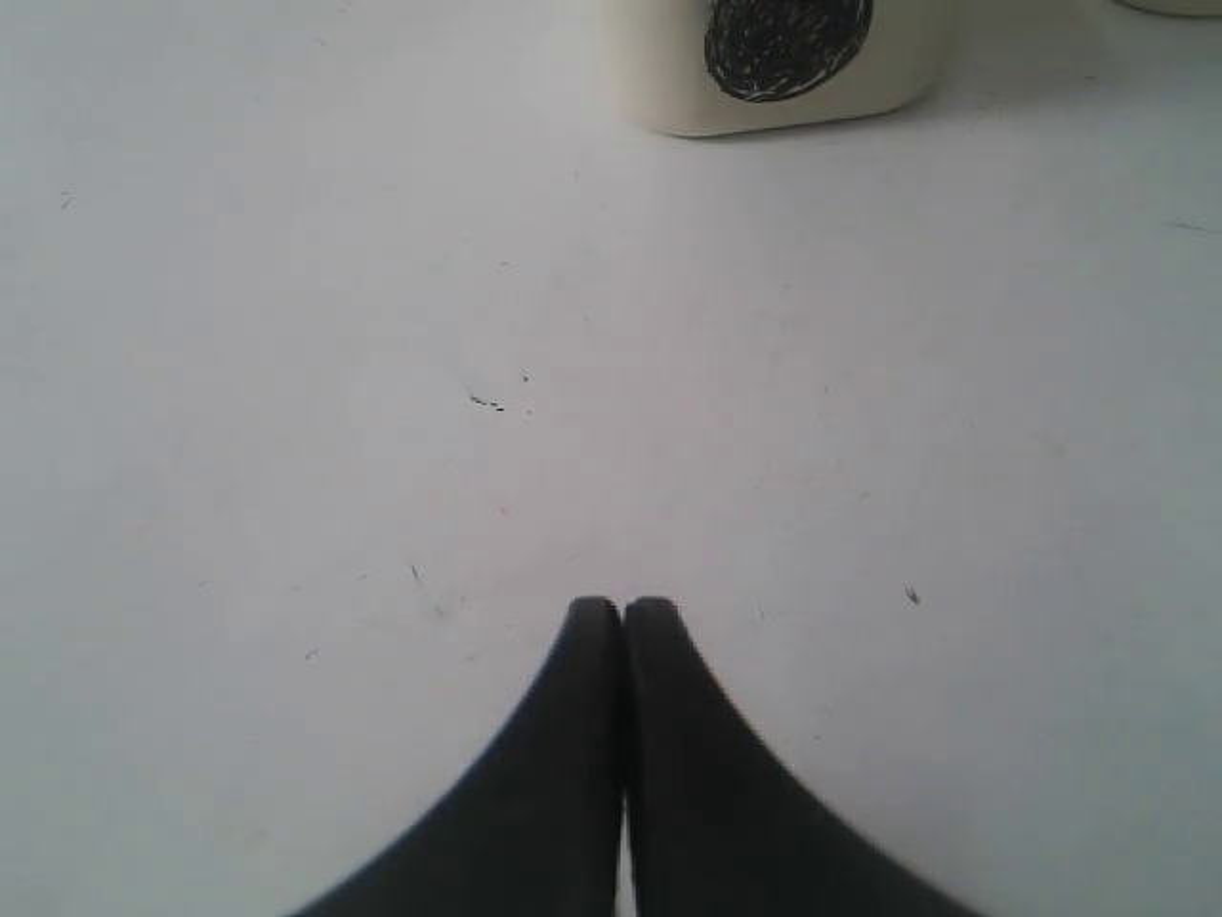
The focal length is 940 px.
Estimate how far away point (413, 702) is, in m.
0.256
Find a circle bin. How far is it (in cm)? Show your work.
Pixel: (774, 58)
Endpoints: (613, 67), (940, 67)
Size in pixels = 940 - 613 = 327 px
Physical size ≈ 12.3 cm
Depth = focal length × physical size / size in pixels = 940 × 12.3 / 327 = 35.4 cm
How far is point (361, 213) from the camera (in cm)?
38.2
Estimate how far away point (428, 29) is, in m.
0.460
